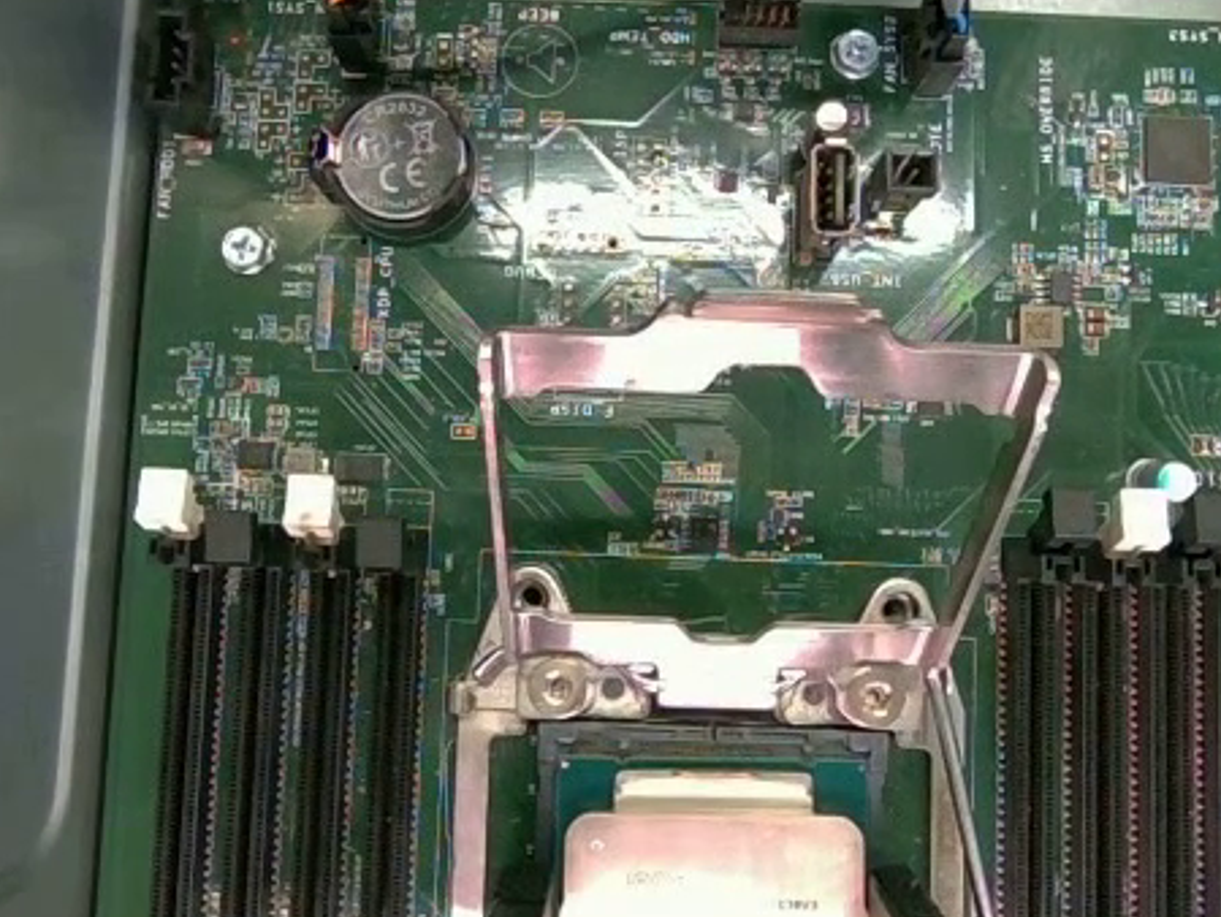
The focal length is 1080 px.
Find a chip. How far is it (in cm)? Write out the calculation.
Position in the image: (1178, 139)
Opposite edges: (1143, 151), (1211, 151)
Apparent size = 1211 − 1143 = 68 px
Actual size ≈ 1.1 cm
Distance = focal length × actual size ÷ apparent size = 1080 × 1.1 ÷ 68 = 17.5 cm
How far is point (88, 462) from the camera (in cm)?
15.7
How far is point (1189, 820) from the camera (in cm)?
15.6
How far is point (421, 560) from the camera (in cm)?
16.2
